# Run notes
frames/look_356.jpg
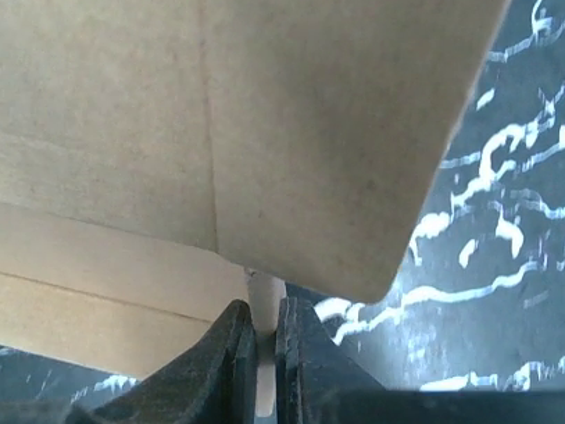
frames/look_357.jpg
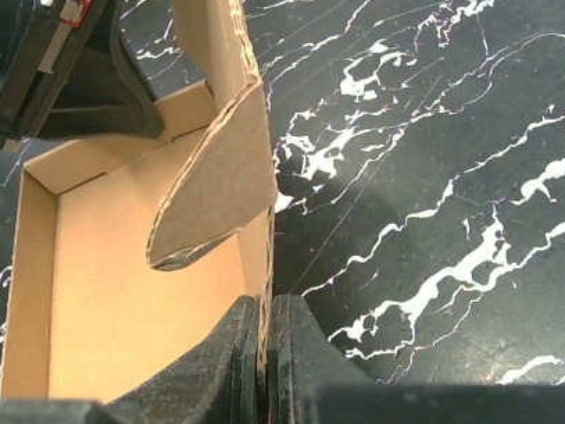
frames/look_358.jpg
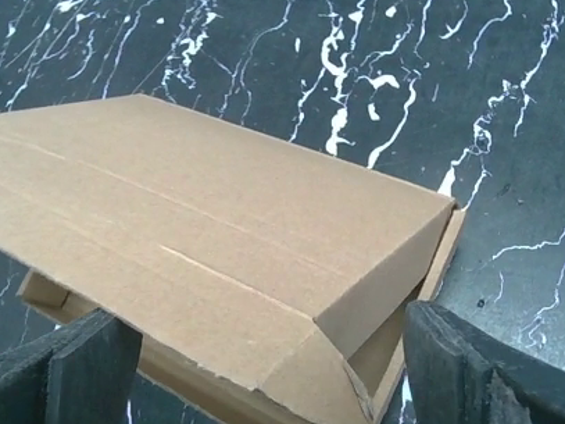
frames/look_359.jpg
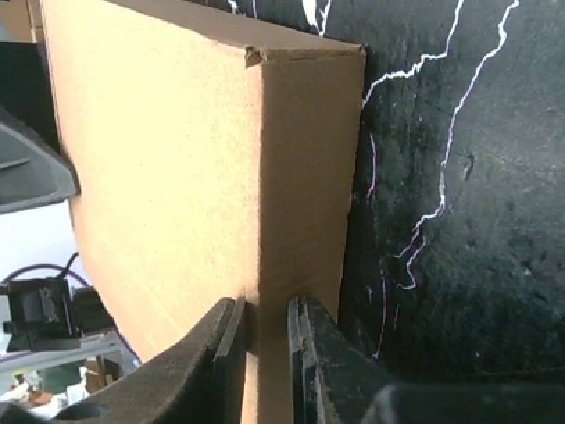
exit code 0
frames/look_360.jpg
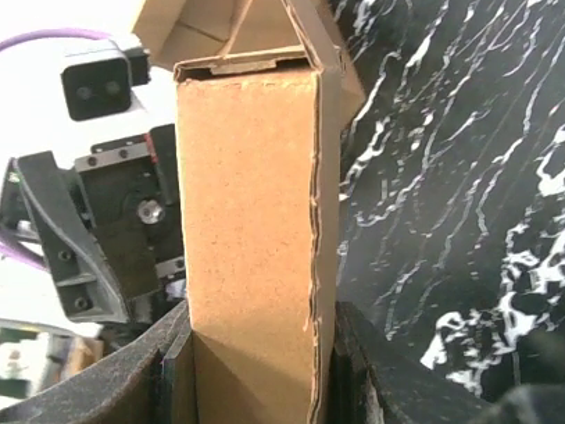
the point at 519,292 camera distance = 314 millimetres
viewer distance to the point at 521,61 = 361 millimetres
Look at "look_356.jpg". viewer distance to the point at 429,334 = 238 millimetres
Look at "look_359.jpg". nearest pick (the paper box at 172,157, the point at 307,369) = The point at 307,369
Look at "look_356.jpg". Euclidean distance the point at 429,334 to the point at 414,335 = 7 millimetres
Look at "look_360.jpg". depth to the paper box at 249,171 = 105 millimetres
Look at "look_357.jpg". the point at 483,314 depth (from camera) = 241 millimetres
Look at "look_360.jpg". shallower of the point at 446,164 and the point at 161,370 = The point at 161,370
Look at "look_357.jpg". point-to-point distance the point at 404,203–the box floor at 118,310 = 164 millimetres
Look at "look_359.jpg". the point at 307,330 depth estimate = 115 millimetres
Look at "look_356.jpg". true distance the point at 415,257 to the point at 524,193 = 56 millimetres
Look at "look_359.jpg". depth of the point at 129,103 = 192 millimetres
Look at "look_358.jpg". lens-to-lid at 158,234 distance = 168 millimetres
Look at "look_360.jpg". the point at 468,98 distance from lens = 396 millimetres
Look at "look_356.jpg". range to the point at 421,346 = 238 millimetres
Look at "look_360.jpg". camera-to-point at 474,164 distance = 374 millimetres
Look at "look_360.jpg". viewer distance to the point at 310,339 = 112 millimetres
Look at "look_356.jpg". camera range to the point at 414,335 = 239 millimetres
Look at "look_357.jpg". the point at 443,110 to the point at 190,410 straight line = 258 millimetres
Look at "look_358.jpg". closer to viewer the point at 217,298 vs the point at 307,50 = The point at 217,298
